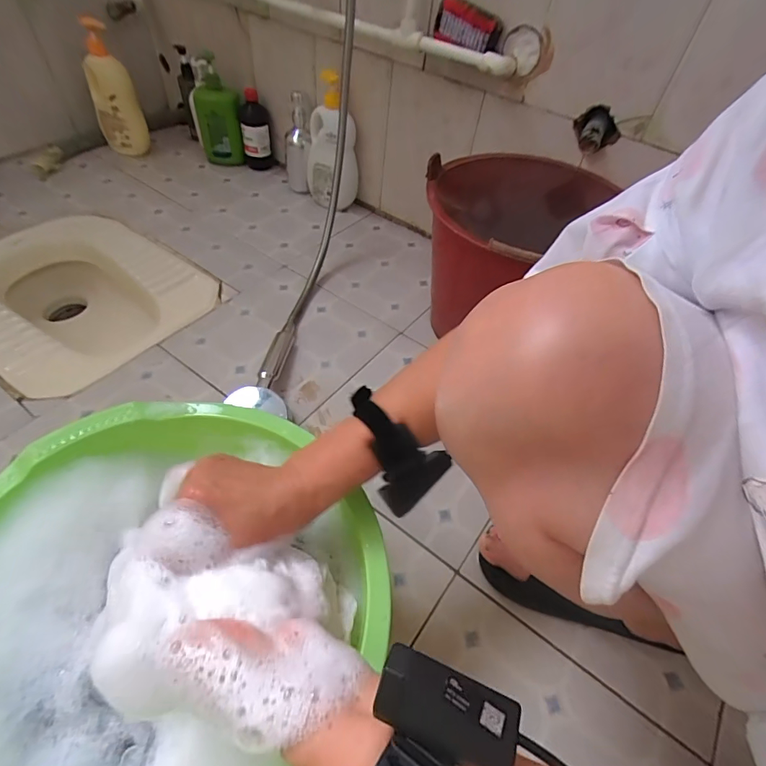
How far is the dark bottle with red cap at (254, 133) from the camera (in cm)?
106.7
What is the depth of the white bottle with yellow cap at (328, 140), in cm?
95.7
